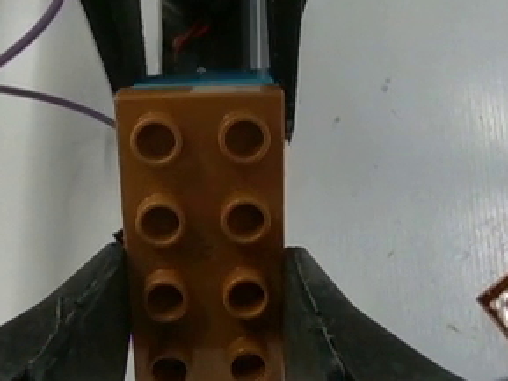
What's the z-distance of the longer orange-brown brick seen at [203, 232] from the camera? 133 mm
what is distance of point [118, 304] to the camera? 126 mm
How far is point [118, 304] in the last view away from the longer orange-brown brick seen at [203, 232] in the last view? 21 mm
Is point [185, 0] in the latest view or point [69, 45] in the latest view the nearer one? Point [185, 0] in the latest view
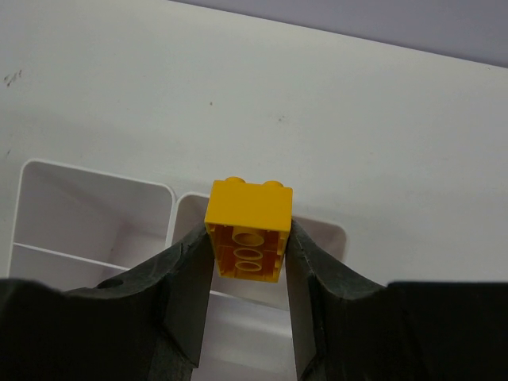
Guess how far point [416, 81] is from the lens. 367 mm
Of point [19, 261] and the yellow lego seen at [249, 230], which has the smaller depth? The yellow lego seen at [249, 230]
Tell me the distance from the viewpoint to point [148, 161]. 330 mm
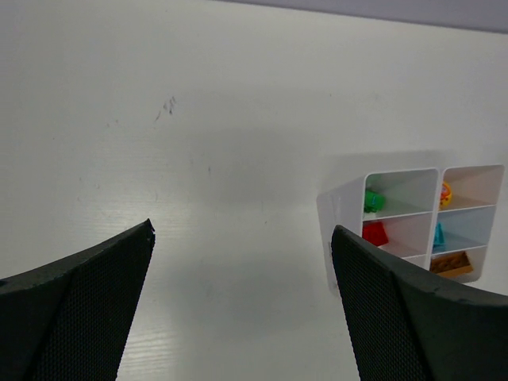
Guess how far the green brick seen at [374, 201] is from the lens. 428 mm
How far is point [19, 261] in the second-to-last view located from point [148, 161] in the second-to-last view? 161 mm
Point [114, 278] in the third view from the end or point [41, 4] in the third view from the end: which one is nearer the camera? Point [114, 278] in the third view from the end
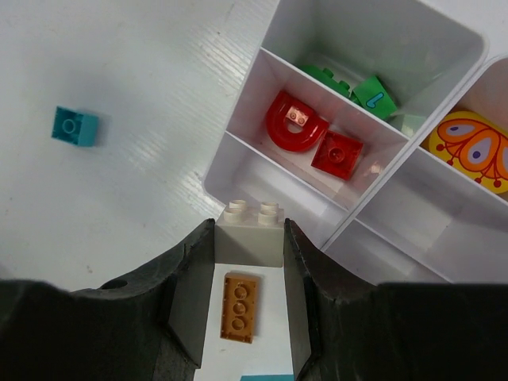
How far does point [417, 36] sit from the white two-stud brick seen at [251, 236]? 130 mm
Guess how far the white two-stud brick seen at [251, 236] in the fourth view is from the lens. 136 mm
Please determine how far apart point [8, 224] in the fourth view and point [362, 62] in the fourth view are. 398 mm
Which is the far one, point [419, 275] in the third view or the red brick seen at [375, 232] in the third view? The red brick seen at [375, 232] in the third view
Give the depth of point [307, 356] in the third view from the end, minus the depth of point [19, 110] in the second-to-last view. -311 mm
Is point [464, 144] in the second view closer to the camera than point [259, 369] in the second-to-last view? Yes
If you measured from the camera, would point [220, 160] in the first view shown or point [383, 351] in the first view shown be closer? Point [383, 351] in the first view shown
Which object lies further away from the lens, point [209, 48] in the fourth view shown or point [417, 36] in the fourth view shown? Point [209, 48] in the fourth view shown
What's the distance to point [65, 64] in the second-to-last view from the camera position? 405 mm
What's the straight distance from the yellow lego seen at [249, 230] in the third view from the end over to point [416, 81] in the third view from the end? 341 mm
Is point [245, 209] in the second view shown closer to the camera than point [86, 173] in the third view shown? Yes
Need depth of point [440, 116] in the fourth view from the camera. 146 mm
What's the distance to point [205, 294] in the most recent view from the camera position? 118 mm
